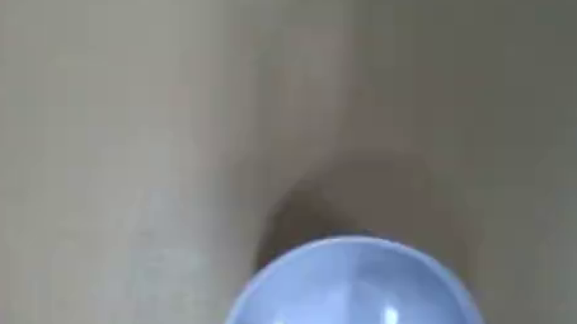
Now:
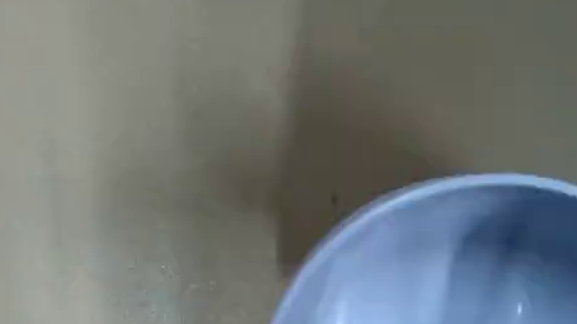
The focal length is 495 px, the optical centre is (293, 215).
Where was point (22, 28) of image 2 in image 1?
[83, 135]
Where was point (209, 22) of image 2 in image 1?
[200, 128]
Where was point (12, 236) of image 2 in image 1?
[72, 266]
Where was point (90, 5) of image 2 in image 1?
[126, 120]
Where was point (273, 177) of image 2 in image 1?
[244, 224]
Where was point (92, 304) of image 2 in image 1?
[124, 311]
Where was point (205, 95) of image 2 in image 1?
[198, 173]
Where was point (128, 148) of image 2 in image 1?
[150, 207]
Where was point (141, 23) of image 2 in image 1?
[158, 130]
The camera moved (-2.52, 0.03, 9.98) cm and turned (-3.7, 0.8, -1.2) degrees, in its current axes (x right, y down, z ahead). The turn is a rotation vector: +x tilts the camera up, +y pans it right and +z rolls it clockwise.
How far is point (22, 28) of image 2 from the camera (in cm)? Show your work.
Match in image 1: (83, 135)
Lens distortion: small
With the camera's turn undone = (83, 135) rotated by (3.7, -0.8, 1.2) degrees = (74, 97)
Parallax in y = 97 - 28 = 69 px
Pixels from centre = 97 - 215 = -118 px
Depth = (focal length × move down - pixels from centre × move ahead) / parallax = (495 × 0.03 - (-118) × 9.98) / 69 = (14.85 - (-1177.64)) / 69 = 1192.49 / 69 = 17.3 cm
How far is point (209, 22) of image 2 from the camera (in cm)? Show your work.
Match in image 1: (200, 128)
Lens distortion: small
With the camera's turn undone = (200, 128) rotated by (3.7, -0.8, 1.2) degrees = (194, 92)
Parallax in y = 92 - 22 = 70 px
Pixels from centre = 92 - 215 = -123 px
Depth = (focal length × move down - pixels from centre × move ahead) / parallax = (495 × 0.03 - (-123) × 9.98) / 70 = (14.85 - (-1227.54)) / 70 = 1242.39 / 70 = 17.7 cm
